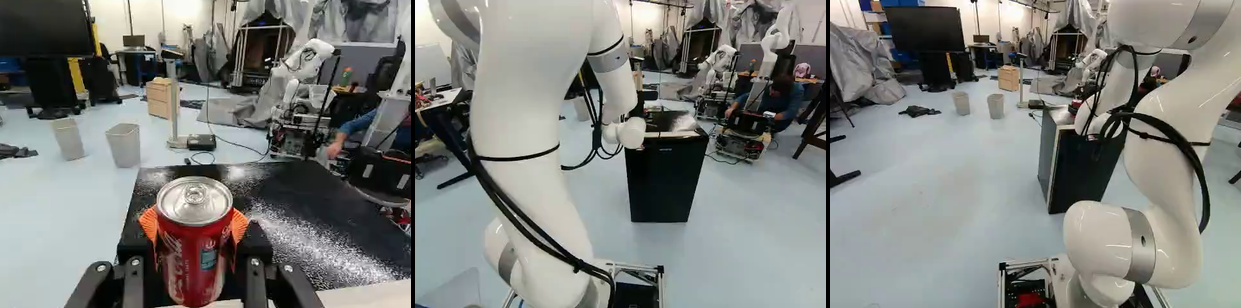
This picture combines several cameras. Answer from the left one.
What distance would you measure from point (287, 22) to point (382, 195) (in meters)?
4.430

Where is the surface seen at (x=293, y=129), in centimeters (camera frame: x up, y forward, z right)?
(24.0, 217.6, 89.0)

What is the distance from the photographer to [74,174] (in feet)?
6.237

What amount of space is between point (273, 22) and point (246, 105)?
7.043ft

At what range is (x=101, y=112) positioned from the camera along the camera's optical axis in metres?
3.965

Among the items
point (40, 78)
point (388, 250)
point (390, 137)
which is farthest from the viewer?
point (40, 78)

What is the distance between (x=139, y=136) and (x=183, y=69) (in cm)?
618.3

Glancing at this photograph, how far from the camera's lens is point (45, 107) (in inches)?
144.47

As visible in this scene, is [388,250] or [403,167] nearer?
[388,250]

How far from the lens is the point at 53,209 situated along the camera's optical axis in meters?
1.450

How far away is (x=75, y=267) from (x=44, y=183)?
1077 millimetres

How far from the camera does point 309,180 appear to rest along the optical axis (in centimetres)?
48.9

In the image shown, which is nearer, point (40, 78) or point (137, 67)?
point (40, 78)

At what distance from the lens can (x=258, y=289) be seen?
104mm

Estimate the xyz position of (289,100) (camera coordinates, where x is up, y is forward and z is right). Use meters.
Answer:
(0.542, 2.262, 0.867)

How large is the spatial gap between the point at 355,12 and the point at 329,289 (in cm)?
430.5

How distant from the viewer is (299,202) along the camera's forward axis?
0.413 m

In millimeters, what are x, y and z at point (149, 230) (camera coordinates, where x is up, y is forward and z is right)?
(-57, 147, -42)

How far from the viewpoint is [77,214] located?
55.50 inches

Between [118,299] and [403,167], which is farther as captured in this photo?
[403,167]

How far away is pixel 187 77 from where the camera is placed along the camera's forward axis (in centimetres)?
779.1

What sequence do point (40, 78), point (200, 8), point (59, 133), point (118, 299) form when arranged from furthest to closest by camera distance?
point (200, 8)
point (40, 78)
point (59, 133)
point (118, 299)

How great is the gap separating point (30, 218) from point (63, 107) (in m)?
3.032
